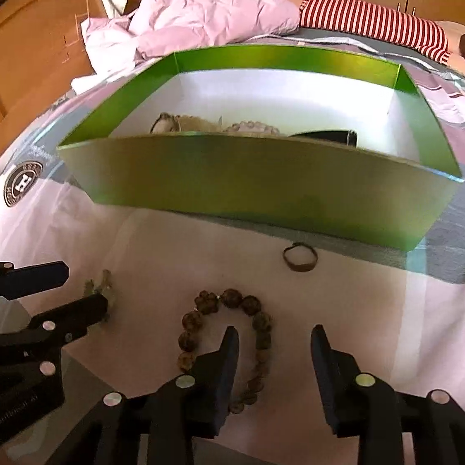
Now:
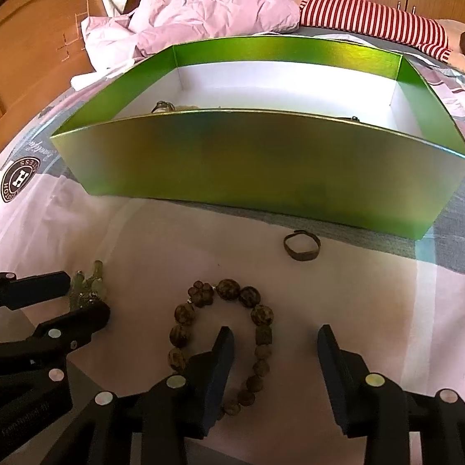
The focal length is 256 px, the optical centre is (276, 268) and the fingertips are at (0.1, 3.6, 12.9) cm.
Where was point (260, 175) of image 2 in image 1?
[261, 192]
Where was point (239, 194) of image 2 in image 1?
[241, 208]
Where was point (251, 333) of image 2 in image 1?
[252, 338]
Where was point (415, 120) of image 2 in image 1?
[411, 132]
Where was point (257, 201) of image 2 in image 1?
[258, 214]
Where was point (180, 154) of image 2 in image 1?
[185, 171]
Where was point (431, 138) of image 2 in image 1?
[424, 158]
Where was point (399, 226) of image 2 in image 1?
[391, 238]
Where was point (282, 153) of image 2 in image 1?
[282, 174]
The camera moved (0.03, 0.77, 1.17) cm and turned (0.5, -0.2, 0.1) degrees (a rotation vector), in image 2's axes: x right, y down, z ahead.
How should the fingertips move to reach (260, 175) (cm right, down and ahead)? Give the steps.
Match in image 1: (261, 192)
Lens distortion: too large to triangulate
Depth by eye ≈ 13.2 cm
Right of the camera ≈ -0.8 cm
Down from the camera ≈ -5.1 cm
Offset = (right, down, depth) - fingertips = (-0.8, -5.1, 13.2) - (0.1, 3.6, 12.9) = (-0.9, -8.7, 0.3) cm
If I closed now, would that point be between the fingertips? no
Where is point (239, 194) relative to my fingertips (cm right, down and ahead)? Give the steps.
Match in image 1: (241, 208)
Lens distortion: too large to triangulate
Depth by eye ≈ 15.0 cm
Right of the camera ≈ -2.2 cm
Down from the camera ≈ -4.5 cm
Offset = (right, down, depth) - fingertips = (-2.2, -4.5, 15.0) - (0.1, 3.6, 12.9) = (-2.3, -8.1, 2.1) cm
If I closed now, would that point be between the fingertips? no
